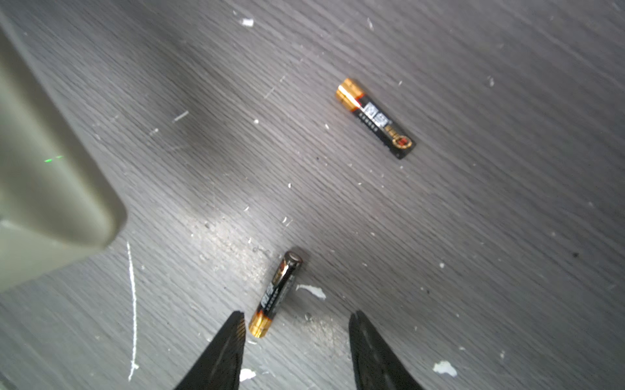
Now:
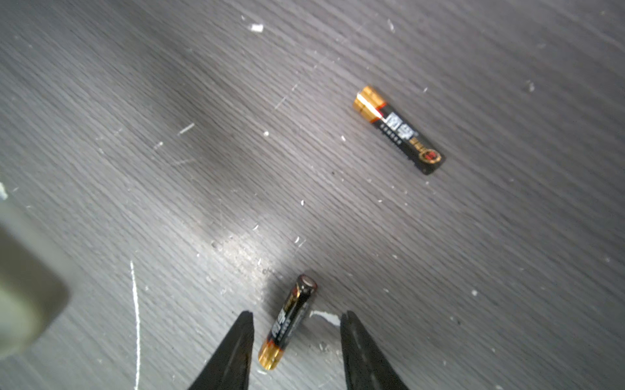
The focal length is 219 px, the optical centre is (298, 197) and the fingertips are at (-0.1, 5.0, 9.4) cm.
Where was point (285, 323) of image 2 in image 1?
[273, 294]
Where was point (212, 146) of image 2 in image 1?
[205, 133]
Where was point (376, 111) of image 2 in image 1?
[355, 101]
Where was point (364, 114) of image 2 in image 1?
[345, 104]
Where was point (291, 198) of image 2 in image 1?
[279, 181]
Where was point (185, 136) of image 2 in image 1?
[179, 123]
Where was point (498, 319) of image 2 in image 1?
[462, 288]
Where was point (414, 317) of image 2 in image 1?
[389, 288]
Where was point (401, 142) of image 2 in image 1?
[377, 129]
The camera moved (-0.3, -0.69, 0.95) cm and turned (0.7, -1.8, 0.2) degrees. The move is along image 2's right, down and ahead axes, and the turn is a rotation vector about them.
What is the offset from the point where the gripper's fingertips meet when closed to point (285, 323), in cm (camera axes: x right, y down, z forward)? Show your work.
Same point in image 1: (273, 294)
Lens distortion: small
Corrected for the turn = (273, 294) rotated by (-0.7, 1.8, -0.2) degrees = (280, 297)
Disparity in y = 297 - 323 = -26 px
Pixels from centre = 297 - 197 = 100 px
Depth = (focal length * move down - pixels from centre * move ahead) / disparity = (219 * (-0.69) - 100 * 0.95) / (-26) = (-151.11 - 95) / (-26) = -246.11 / (-26) = 9.5 cm
Right of the camera ≈ -0.6 cm
Down from the camera ≈ 5.1 cm
From the fingertips = (right, down, depth) - fingertips = (-0.6, 5.1, 9.5) - (-0.1, 5.0, 9.4) = (-0.5, 0.1, 0.1) cm
Is that point where the fingertips would close? yes
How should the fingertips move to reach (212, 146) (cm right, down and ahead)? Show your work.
Same point in image 1: (205, 133)
Lens distortion: small
Corrected for the turn = (205, 133) rotated by (-0.7, 1.8, -0.2) degrees = (213, 137)
Disparity in y = 137 - 146 = -9 px, too small to triangulate
Depth by eye ≈ 11.1 cm
Right of the camera ≈ -4.3 cm
Down from the camera ≈ -2.4 cm
From the fingertips = (right, down, depth) - fingertips = (-4.3, -2.4, 11.1) - (-0.1, 5.0, 9.4) = (-4.2, -7.4, 1.7) cm
Is that point where the fingertips would close? no
